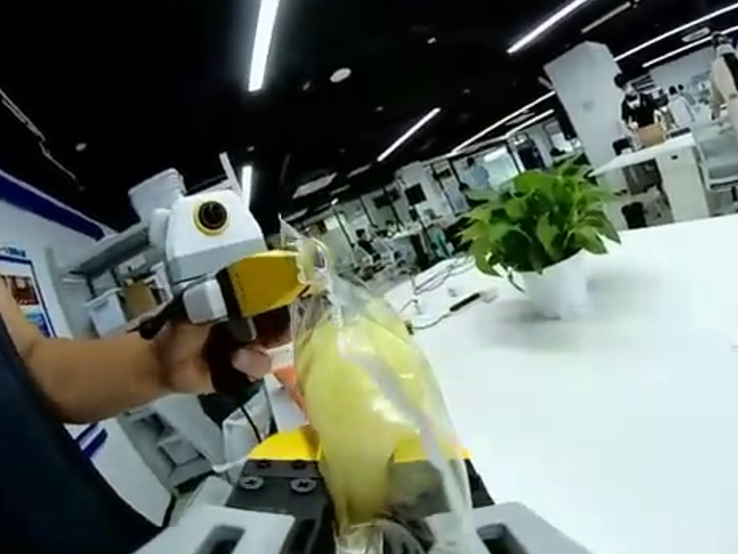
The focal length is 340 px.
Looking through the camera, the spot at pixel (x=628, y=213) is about 9 ft away.
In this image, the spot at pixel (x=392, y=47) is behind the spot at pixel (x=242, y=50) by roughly 3 ft.
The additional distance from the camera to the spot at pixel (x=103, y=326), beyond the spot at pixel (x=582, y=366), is 4 ft.
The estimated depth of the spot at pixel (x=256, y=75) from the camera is 7 ft.
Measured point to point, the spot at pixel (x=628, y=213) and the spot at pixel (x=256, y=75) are 12 ft apart.
